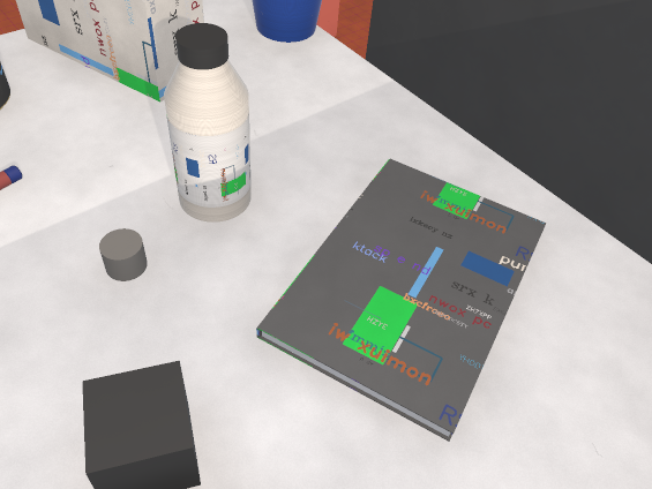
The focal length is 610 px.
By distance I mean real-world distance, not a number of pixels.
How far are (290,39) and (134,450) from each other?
1.436 feet

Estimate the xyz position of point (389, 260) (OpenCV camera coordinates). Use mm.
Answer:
(42, 10, 409)

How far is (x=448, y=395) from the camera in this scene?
0.346 m

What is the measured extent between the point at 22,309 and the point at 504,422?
0.295m

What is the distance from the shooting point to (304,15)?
579 mm

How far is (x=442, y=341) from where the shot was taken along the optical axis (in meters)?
0.369

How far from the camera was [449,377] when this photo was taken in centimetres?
35.4

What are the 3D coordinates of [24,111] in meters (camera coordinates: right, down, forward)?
(-0.247, -0.110, 0.501)

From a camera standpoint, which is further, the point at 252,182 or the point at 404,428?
the point at 252,182

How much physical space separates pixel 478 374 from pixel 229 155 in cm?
20.5

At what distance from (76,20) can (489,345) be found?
1.383 ft

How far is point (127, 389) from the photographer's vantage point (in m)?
0.297

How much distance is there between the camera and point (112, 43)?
0.505m

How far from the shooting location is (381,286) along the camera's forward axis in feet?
1.291

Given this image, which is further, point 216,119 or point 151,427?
point 216,119

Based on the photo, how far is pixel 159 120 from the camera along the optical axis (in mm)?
506

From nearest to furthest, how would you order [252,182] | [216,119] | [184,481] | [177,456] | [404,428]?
[177,456]
[184,481]
[404,428]
[216,119]
[252,182]
